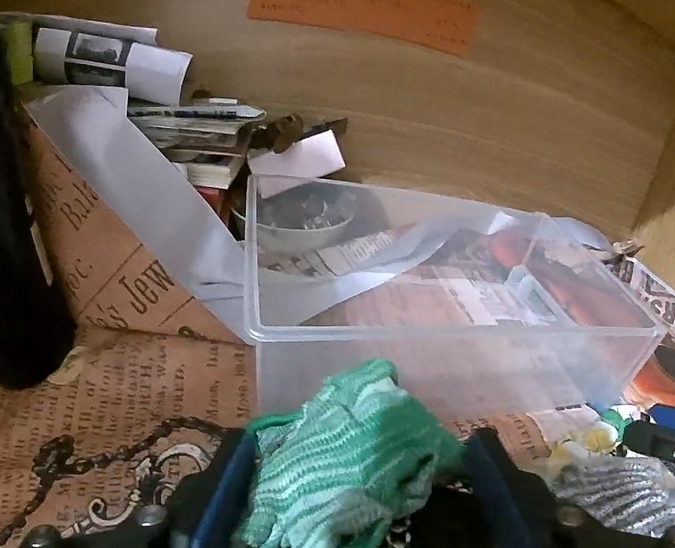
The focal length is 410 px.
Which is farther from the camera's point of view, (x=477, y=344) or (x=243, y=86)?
(x=243, y=86)

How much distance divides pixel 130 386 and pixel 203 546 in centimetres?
16.0

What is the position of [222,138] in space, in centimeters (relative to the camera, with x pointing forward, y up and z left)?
(25.5, 9.2, 7.7)

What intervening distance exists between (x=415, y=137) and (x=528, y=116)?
0.429 feet

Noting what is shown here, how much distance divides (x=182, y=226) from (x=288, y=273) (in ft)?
0.294

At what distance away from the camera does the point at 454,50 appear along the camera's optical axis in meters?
0.340

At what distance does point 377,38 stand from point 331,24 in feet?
0.146

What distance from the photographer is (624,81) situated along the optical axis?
1.165 feet

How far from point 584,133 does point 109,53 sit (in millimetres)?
468

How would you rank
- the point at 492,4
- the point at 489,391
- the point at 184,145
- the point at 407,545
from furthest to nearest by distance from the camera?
the point at 492,4 > the point at 184,145 > the point at 489,391 > the point at 407,545

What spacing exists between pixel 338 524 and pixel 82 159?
235 mm

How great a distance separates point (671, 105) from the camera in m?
0.365

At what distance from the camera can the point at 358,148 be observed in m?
0.387

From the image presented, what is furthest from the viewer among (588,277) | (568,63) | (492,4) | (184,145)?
(568,63)

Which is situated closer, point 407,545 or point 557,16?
point 407,545

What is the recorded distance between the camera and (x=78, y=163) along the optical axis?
0.660 ft

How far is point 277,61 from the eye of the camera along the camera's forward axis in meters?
0.332

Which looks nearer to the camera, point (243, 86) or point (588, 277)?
point (588, 277)

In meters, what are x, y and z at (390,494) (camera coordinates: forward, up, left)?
(0.089, -0.054, -0.013)

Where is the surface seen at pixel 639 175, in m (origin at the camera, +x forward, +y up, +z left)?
(0.423, 0.150, -0.396)

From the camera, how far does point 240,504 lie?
0.285ft

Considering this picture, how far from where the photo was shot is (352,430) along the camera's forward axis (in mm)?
99

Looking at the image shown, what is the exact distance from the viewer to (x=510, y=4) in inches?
12.32
